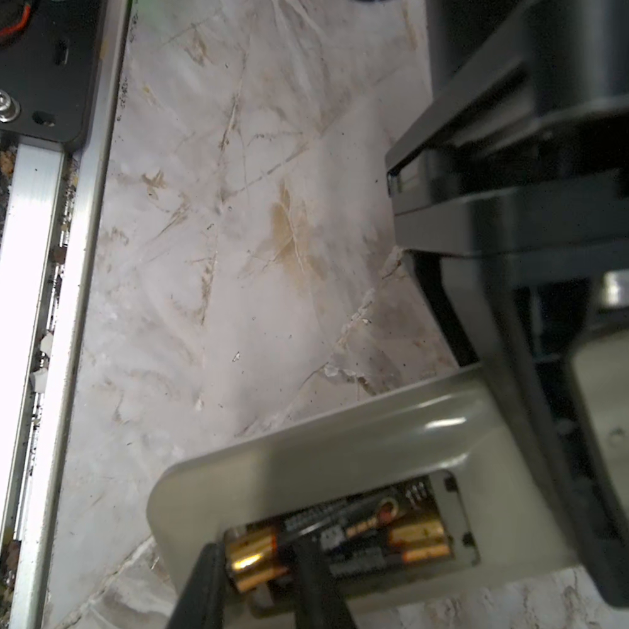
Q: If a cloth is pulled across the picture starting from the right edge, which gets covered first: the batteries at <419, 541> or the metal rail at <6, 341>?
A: The batteries.
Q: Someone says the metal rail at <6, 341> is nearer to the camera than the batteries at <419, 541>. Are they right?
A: No.
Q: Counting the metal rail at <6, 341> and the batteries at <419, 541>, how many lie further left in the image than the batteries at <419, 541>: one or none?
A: One.
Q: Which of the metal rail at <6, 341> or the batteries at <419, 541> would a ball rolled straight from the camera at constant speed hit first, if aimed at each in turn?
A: The batteries.
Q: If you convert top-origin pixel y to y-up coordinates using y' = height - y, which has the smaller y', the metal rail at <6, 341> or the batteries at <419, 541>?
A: The batteries.
